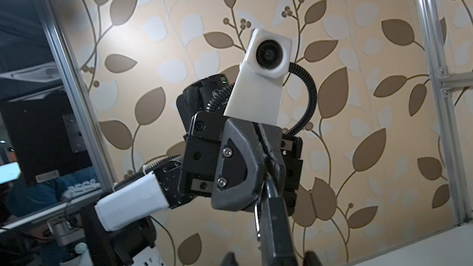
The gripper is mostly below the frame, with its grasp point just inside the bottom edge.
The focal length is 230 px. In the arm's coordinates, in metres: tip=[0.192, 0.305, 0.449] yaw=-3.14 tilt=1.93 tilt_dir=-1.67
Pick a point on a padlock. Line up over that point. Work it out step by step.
Padlock: pixel (277, 238)
Going straight down, the gripper lands at: (269, 264)
Error right in the picture ≈ 0.007 m
Error up in the picture ≈ -0.008 m (measured parallel to the ground, though from here the point appears above the landing spot)
Picture right, in the arm's axes = (cos(yaw), sin(yaw)) = (cos(-3.14), sin(-3.14)) = (-1.000, -0.002)
Picture up, in the arm's axes = (-sin(yaw), cos(yaw)) = (0.002, -1.000)
Move = error right × picture right + error up × picture up = 0.007 × (-1.000, -0.002) + (-0.008) × (0.002, -1.000) = (-0.007, 0.008) m
Goal = tip + move = (0.192, 0.305) + (-0.007, 0.008) = (0.185, 0.313) m
Length of the move = √((-0.007)² + 0.008²) = 0.011 m
Lined up before moving (within 0.02 m)? 0.011 < 0.02, so yes
